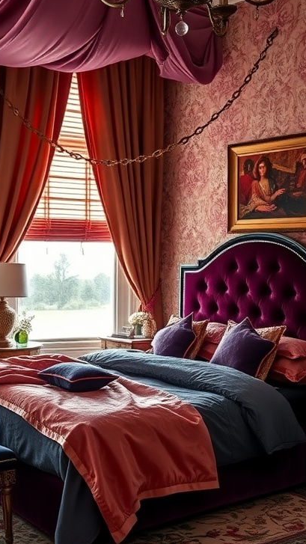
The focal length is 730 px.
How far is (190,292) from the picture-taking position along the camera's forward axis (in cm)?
562

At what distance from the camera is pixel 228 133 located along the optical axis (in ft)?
18.1

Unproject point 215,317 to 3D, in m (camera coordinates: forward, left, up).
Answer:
(5.36, -0.46, -0.34)

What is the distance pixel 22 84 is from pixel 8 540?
353cm

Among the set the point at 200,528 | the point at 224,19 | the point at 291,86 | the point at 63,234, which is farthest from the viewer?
the point at 63,234

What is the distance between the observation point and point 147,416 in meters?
3.33

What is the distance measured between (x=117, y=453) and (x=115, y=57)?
227 centimetres

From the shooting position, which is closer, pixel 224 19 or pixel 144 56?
pixel 224 19

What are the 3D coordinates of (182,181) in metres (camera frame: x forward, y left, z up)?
(6.04, -0.24, 0.75)

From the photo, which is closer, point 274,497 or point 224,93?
point 274,497

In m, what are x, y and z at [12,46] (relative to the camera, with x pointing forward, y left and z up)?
(3.75, 0.72, 1.15)

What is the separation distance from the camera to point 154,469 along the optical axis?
3.23 meters

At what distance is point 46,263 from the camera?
603 cm

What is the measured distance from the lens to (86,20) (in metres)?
3.51

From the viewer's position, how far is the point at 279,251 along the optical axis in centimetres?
486

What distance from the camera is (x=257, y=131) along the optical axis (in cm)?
525

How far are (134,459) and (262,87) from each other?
10.1ft

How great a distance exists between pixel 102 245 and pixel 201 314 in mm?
1238

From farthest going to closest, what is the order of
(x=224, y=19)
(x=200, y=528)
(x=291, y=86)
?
(x=291, y=86) → (x=200, y=528) → (x=224, y=19)

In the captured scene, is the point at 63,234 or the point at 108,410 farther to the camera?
the point at 63,234

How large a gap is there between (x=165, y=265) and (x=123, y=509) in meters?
3.37

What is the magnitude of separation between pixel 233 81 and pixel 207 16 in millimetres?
631

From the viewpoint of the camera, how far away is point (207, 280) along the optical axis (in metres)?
5.47
